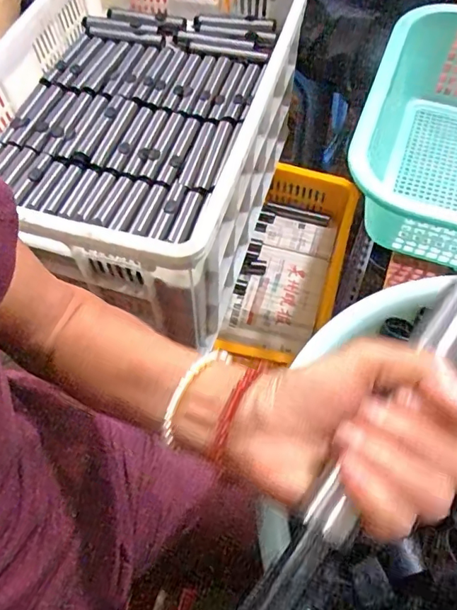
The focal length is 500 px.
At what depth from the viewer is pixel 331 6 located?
88.9 centimetres

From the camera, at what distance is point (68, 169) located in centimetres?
71.1

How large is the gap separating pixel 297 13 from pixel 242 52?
4.33 inches

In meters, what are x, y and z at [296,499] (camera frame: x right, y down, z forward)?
(0.029, 0.084, 0.223)

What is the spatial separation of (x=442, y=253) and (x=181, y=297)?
30.7 centimetres

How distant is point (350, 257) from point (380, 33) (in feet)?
1.544

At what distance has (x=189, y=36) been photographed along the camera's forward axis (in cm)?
84.6

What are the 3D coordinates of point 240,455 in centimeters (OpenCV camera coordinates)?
(0.5, 6.8, 23.2)

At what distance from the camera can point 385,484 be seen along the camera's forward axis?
7.95 inches

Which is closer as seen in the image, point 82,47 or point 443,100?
point 443,100

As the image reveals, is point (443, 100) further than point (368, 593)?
Yes

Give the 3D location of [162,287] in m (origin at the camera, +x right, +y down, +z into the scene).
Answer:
(-0.084, -0.023, 0.628)

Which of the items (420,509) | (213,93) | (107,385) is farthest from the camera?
(213,93)

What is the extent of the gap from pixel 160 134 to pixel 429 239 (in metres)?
0.462

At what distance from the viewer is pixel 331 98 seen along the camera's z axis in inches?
42.13

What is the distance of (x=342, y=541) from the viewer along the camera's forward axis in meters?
0.204

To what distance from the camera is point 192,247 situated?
1.758 feet

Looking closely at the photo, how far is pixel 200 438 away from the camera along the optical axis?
0.262 m

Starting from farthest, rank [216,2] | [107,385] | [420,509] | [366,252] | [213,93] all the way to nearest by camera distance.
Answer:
[366,252]
[216,2]
[213,93]
[107,385]
[420,509]

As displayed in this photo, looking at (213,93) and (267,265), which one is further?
(267,265)

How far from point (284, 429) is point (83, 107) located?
2.316ft

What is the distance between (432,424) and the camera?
207 mm

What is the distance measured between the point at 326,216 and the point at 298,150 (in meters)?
0.384
